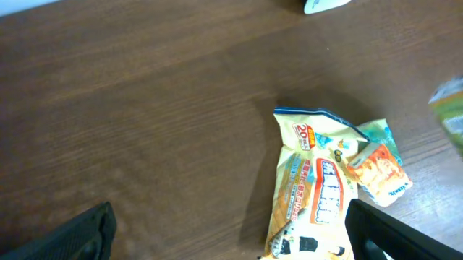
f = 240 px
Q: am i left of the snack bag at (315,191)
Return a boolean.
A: true
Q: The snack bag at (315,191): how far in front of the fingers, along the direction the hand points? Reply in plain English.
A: I'd say 159 millimetres.
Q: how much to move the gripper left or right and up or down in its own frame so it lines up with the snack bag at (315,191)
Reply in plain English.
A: The gripper should go 104 millimetres to the right and 124 millimetres down.
